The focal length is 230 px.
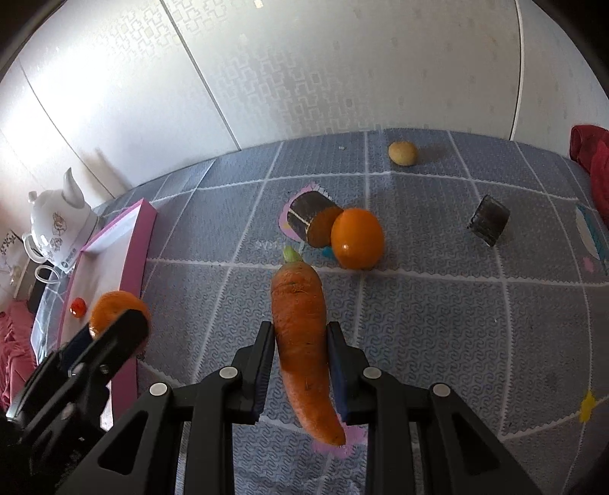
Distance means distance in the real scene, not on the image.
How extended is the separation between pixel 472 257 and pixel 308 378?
5.40 inches

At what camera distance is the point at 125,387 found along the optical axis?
138mm

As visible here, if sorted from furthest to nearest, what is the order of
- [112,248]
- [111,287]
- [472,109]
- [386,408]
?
[112,248] → [111,287] → [472,109] → [386,408]

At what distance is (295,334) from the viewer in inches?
4.31

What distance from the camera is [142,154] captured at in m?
0.320

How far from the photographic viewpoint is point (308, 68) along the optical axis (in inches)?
7.59

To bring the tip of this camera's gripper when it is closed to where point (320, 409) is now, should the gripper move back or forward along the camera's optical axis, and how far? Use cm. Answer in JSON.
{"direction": "back", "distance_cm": 3.4}

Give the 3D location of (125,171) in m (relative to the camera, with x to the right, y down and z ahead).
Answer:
(-0.360, -0.196, 0.354)

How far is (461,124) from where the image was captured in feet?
0.659

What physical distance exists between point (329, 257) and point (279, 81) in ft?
0.720

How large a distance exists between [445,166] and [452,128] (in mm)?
94

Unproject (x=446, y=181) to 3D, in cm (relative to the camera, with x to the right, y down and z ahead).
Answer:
(13.5, -7.8, 17.5)

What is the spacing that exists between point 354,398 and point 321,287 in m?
0.066

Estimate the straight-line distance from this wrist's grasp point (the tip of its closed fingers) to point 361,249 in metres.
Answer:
0.059

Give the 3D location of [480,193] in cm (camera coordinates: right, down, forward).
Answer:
(16.5, -6.6, 15.8)

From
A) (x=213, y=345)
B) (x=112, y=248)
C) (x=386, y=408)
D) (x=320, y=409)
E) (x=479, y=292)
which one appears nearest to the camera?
(x=386, y=408)

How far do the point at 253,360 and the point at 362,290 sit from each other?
89mm

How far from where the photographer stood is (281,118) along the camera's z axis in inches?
10.14

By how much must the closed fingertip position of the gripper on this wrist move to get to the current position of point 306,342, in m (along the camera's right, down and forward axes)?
(0.002, 0.000, -0.022)

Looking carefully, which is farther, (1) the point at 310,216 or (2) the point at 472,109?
(2) the point at 472,109

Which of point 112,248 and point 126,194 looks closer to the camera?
point 112,248

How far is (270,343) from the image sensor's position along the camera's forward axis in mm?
104

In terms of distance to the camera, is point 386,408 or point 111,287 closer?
point 386,408

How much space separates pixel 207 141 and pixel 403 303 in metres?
0.338

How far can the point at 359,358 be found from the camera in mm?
90

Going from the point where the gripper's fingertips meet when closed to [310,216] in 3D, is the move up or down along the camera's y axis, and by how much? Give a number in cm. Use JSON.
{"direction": "up", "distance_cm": 6.9}

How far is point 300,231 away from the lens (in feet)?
0.524
